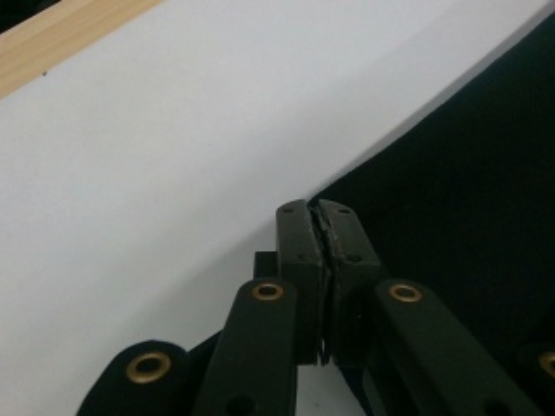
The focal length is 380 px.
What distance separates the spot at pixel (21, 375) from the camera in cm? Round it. Looking through the camera, the spot at pixel (21, 375) is about 17 cm away.
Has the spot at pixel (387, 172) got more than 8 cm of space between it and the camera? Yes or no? Yes
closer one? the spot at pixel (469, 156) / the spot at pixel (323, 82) Depth-wise, of the spot at pixel (469, 156) and the spot at pixel (323, 82), the nearer is the spot at pixel (469, 156).
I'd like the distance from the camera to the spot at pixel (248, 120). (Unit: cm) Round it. In this image, the depth of the spot at pixel (248, 120) is roughly 21 cm.
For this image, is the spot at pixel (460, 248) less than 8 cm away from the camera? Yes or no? No
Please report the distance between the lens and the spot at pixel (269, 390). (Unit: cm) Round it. Seen from the camera, the spot at pixel (269, 390) lies at a depth of 5 cm.
